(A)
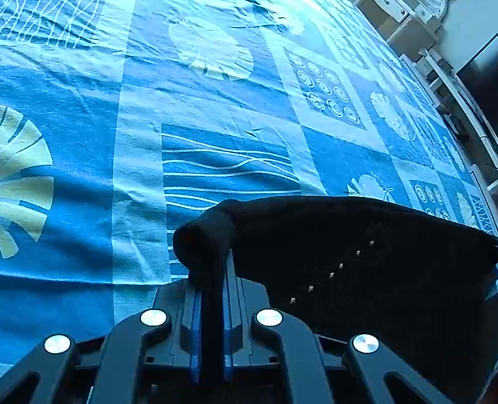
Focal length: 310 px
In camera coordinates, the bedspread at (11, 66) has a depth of 19.9 cm.
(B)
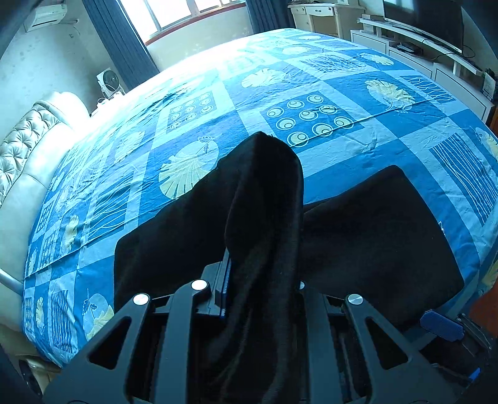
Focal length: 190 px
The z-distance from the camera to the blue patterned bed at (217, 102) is 44.1 cm.
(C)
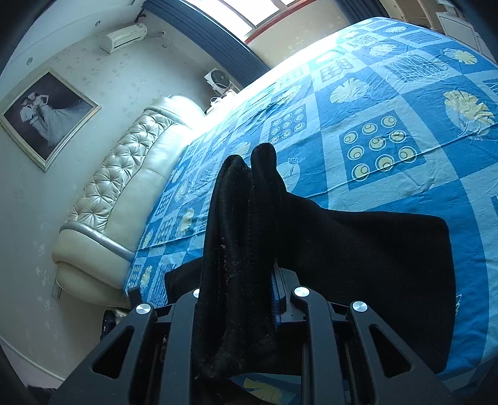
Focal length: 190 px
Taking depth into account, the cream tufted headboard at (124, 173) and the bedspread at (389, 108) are 151.8 cm apart.
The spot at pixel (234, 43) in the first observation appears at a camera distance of 41.2 cm.
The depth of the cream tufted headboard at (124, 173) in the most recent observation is 116.8 cm.
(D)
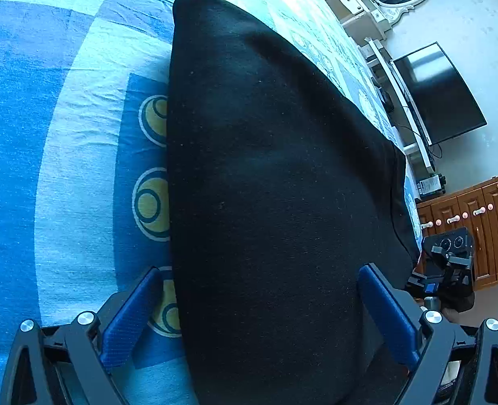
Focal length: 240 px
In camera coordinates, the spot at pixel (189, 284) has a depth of 10.0 cm.
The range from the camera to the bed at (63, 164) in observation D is 8.6 cm.
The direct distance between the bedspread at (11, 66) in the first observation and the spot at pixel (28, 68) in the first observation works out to 1.8 cm.
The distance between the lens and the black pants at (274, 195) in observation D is 11.5 cm.
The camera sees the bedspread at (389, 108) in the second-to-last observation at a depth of 27.9 cm.
